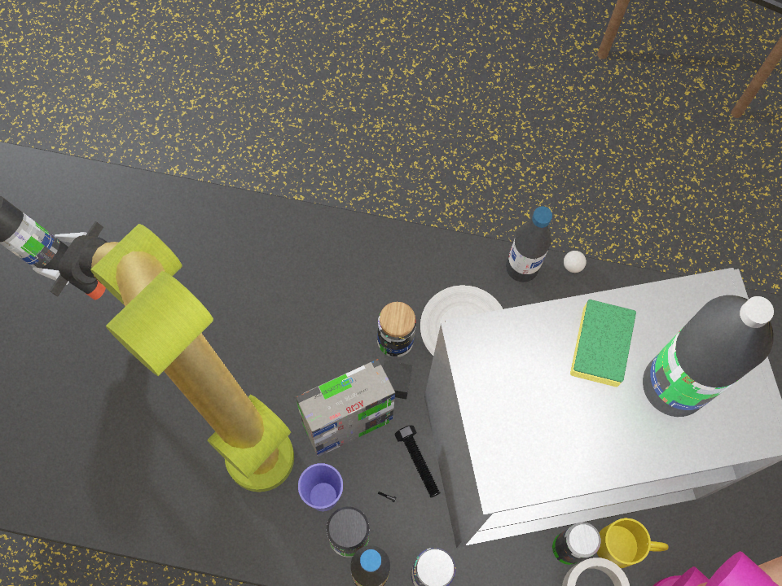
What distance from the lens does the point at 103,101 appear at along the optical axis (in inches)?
105.14

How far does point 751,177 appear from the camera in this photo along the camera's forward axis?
2639mm

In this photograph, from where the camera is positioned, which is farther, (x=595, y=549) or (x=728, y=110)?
(x=728, y=110)

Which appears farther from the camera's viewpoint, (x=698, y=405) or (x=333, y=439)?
(x=333, y=439)

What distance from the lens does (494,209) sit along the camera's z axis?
102.11 inches

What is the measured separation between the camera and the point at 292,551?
1700 mm

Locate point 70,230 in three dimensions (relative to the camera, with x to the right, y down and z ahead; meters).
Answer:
(-0.581, -0.113, 1.880)

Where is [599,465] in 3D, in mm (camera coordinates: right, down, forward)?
(268, 222, 1338)

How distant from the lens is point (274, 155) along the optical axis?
263.0 cm

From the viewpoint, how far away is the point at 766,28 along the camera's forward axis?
9.153 ft

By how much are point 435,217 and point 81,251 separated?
1180 millimetres

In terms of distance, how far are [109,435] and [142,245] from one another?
454 mm

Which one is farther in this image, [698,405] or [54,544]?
[54,544]

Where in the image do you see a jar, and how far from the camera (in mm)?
(433, 568), 1566 mm

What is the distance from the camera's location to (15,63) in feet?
8.87

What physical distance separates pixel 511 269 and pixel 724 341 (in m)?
0.74

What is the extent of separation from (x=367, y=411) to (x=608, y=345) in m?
0.42

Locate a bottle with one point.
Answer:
(709, 354)

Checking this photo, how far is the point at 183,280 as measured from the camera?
1.85m
